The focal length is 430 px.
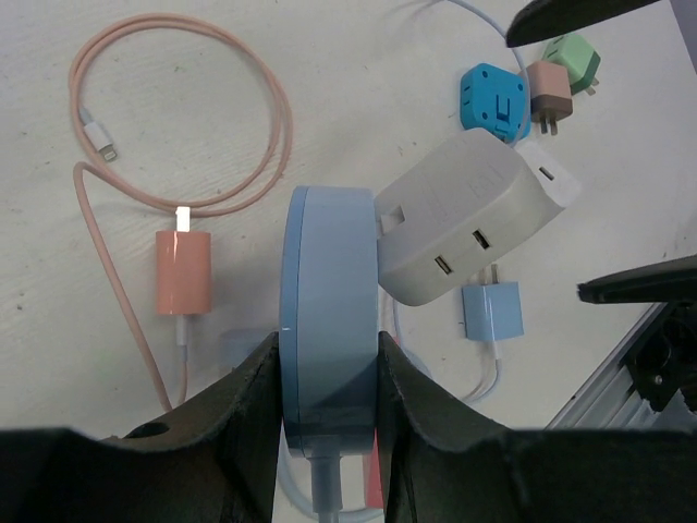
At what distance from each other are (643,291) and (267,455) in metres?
0.106

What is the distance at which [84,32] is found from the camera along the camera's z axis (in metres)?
0.234

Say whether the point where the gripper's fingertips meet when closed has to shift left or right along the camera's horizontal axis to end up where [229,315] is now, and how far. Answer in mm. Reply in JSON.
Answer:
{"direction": "left", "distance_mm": 69}

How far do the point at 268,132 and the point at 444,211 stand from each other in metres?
0.189

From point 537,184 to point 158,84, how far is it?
0.752 ft

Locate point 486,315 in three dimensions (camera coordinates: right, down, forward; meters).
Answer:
(0.098, 0.038, 0.318)

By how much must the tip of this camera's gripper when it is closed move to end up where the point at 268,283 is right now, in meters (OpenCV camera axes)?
(-0.047, -0.013, 0.122)

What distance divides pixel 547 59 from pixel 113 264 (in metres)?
0.396

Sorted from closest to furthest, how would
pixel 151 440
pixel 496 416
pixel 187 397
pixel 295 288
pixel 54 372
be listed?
pixel 151 440
pixel 295 288
pixel 54 372
pixel 187 397
pixel 496 416

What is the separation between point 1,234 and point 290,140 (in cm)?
16.7

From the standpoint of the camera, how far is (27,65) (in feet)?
0.725

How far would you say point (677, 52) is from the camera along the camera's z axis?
50.8 cm

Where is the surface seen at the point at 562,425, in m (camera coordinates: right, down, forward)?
(0.184, 0.143, 0.374)

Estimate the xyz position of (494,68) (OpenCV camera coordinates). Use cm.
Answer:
(11.6, -16.4, 35.1)

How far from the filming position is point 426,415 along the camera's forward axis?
0.251ft

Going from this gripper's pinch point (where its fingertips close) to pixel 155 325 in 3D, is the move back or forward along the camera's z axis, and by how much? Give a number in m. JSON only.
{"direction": "forward", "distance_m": 0.091}

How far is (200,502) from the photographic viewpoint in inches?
2.29

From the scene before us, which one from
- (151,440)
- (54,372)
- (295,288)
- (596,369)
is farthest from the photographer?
(596,369)

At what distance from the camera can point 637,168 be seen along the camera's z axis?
456mm

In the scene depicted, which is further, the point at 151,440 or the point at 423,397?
the point at 423,397

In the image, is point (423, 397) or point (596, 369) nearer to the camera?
point (423, 397)

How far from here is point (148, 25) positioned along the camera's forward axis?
0.814ft

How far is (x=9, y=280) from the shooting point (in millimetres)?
211

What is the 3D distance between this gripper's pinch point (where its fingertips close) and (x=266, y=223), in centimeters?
14.2

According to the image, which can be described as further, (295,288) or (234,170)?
(234,170)

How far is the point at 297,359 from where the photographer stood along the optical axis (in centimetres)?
11.7

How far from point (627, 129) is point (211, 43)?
428 mm
